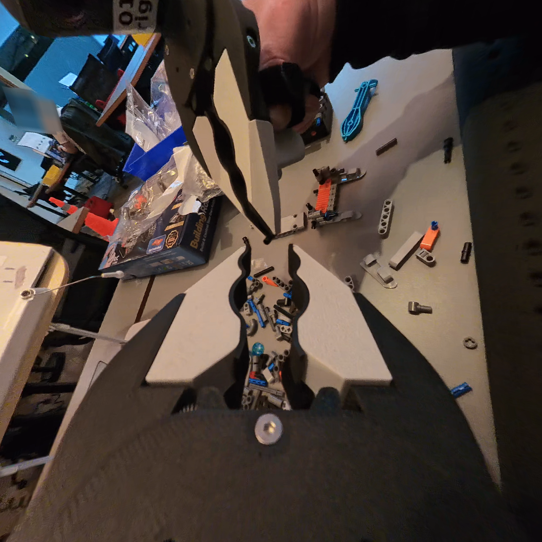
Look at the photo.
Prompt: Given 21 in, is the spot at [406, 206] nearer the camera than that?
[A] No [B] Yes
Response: [B]

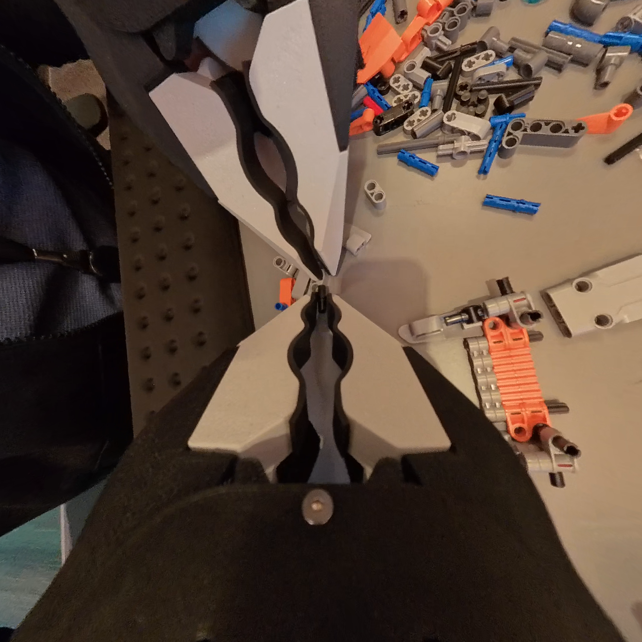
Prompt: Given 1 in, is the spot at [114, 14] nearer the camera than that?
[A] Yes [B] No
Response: [B]

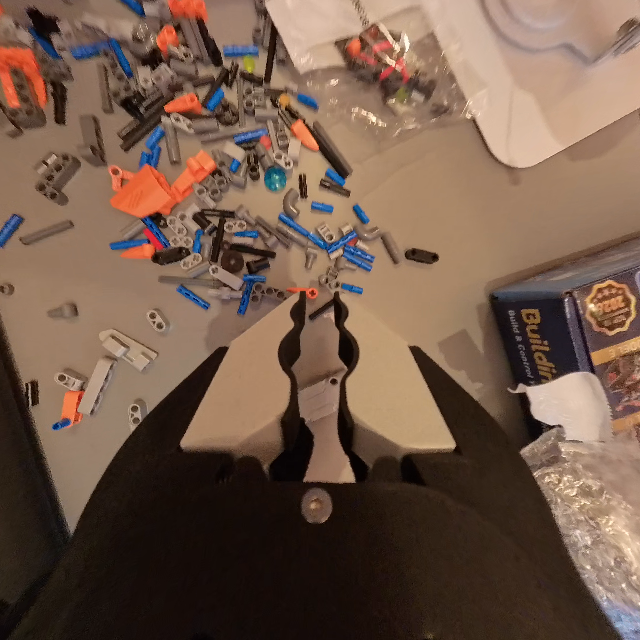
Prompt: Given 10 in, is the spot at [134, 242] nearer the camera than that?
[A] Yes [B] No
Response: [A]

